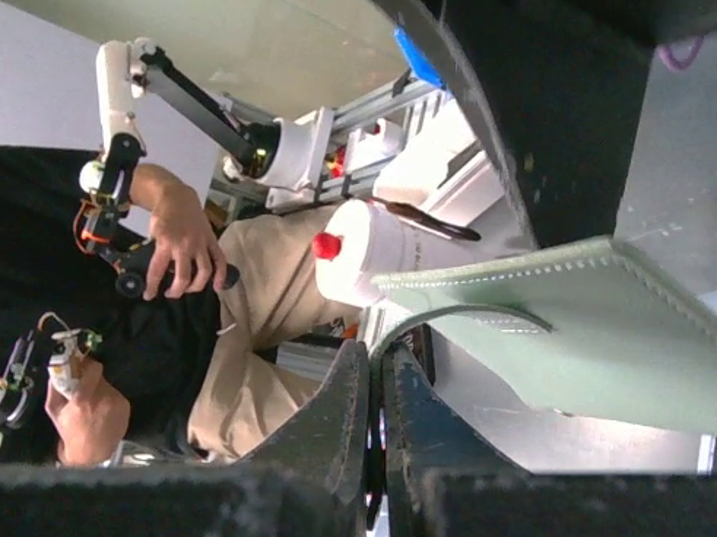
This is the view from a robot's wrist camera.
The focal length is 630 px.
The photo places point [130, 337] at a depth of 99.9 centimeters.
Measured from the camera, point [234, 237] is 106.0 centimeters away.
The z-distance from the camera to point [270, 531] is 3.2 centimeters.
Relative to the camera, point [10, 330] sits at a depth of 93.0 centimeters.
Taking depth into account, point [234, 237] and point [351, 428] are 99.5 centimeters apart.
Point [10, 330] and point [504, 83] sit about 95.2 centimeters from each other.
The direct distance between point [130, 337] and point [270, 531] works out to 103.4 centimeters.
